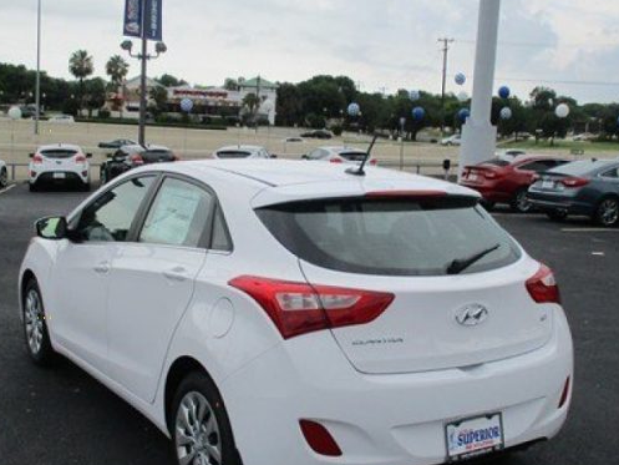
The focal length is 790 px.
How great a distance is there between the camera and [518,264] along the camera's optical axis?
150 inches

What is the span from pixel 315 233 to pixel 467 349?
82 cm

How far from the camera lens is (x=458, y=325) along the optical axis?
132 inches

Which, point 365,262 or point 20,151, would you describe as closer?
point 365,262

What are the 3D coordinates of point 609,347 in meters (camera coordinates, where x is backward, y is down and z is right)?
(-6.93, 1.00, 2.62)

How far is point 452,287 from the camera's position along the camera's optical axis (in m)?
3.38

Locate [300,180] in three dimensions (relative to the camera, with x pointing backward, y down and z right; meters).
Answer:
(-3.86, -0.26, -0.04)

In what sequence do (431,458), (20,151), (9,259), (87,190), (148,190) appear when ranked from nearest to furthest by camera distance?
(431,458) < (148,190) < (9,259) < (87,190) < (20,151)

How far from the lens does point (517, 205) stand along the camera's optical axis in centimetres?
1994

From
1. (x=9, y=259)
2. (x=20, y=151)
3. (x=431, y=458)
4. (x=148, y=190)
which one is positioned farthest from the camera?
(x=20, y=151)

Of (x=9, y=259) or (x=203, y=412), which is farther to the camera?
(x=9, y=259)

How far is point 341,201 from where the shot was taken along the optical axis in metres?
3.61

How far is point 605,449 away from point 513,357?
1464 millimetres

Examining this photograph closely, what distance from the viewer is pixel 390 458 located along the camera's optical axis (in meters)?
3.16

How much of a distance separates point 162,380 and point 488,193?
16.8 metres

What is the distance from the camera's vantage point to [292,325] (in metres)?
3.12

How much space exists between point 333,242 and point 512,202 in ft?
56.6

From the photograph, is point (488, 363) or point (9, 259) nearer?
point (488, 363)

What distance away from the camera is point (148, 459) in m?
4.21

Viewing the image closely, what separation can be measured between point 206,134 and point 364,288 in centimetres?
5245

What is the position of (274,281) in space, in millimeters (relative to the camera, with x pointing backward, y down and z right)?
(-3243, 201, -145)

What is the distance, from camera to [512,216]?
19.2m

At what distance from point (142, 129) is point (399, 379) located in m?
31.8
